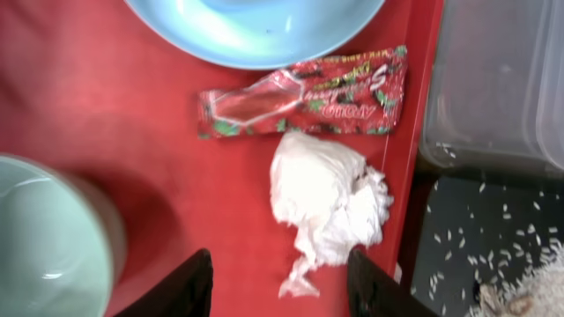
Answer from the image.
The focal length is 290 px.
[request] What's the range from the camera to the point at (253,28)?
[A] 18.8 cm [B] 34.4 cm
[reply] A
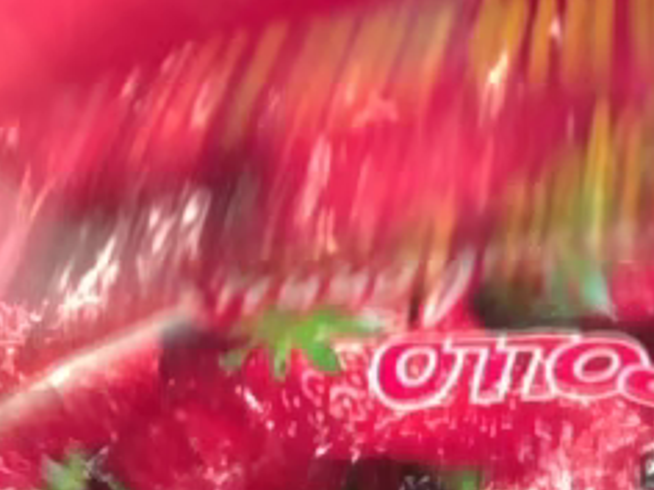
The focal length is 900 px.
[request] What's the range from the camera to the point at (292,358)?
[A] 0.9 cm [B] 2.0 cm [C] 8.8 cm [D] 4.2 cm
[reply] C
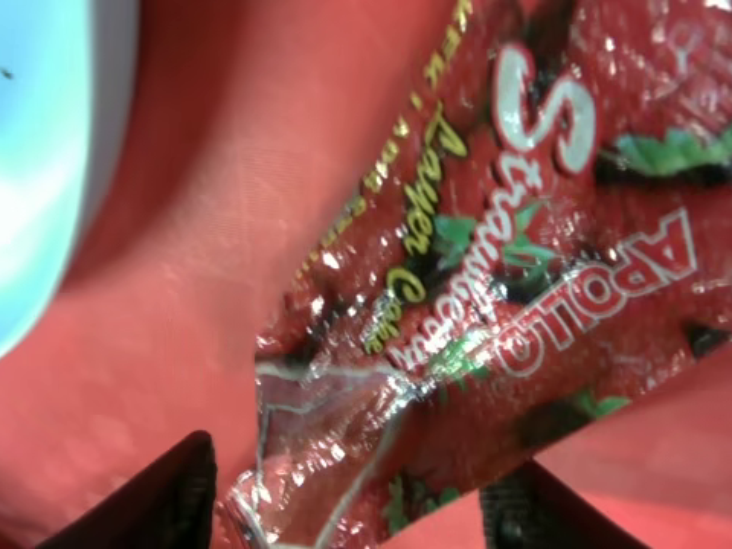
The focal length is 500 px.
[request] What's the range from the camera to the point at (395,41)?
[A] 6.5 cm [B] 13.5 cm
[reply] A
